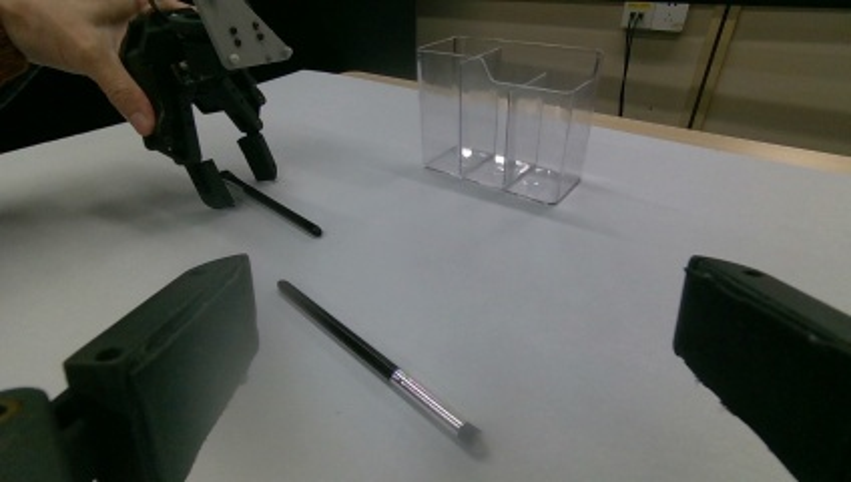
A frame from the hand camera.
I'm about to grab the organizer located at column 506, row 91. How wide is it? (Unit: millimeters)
133 mm
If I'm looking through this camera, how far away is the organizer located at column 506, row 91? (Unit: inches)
11.9 in
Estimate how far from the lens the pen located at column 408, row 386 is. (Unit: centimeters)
19.8 cm
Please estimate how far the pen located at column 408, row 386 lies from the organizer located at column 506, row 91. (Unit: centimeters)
20.9 cm
